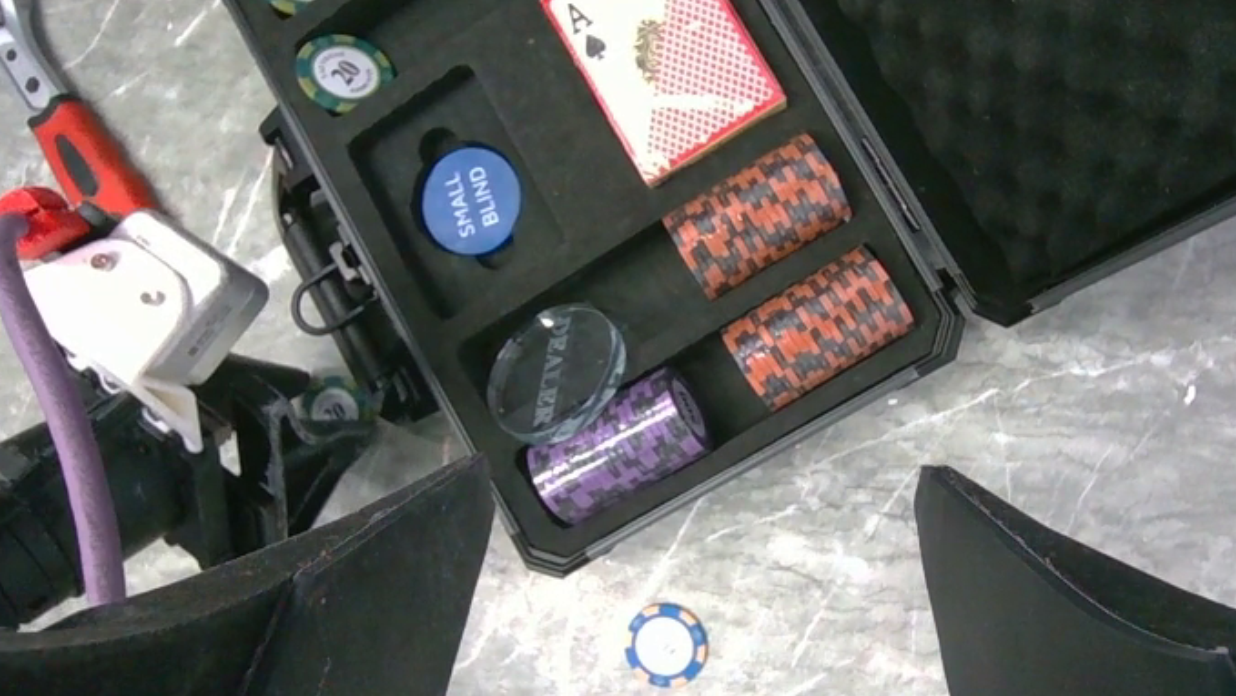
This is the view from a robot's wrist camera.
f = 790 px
**Looking at this photo, is the case at (1060, 101) or the green chip at (343, 64) farther from where the picture was taken?**
The green chip

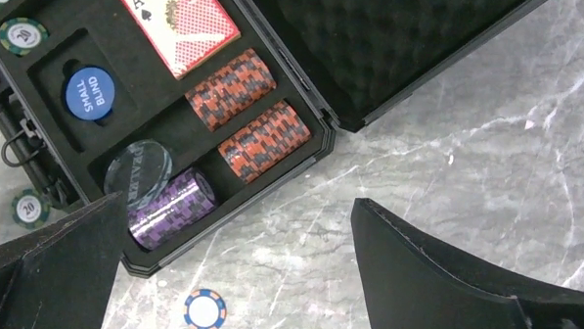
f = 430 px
**Looking at this photo, is the green chip at (22, 33) or the case at (362, 1) farther from where the picture was taken?**
The green chip

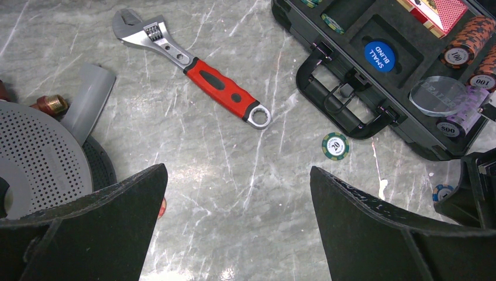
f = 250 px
**Looking at this photo, is the perforated grey disc at (45, 172) or the green chip at (334, 141) farther from where the picture was taken?**
The green chip

